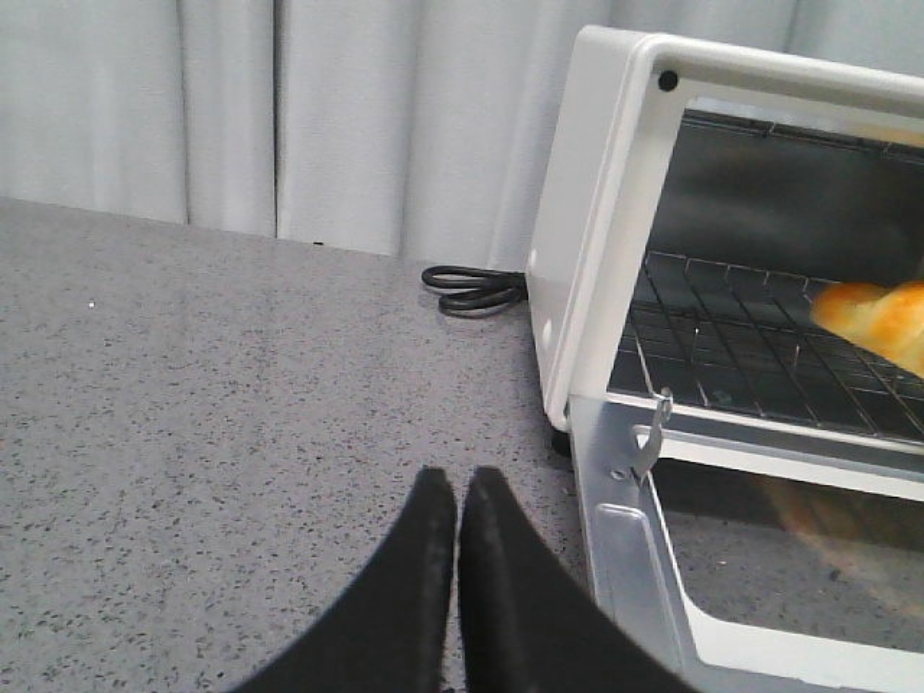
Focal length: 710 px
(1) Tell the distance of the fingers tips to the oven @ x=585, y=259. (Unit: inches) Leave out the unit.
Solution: 8.4
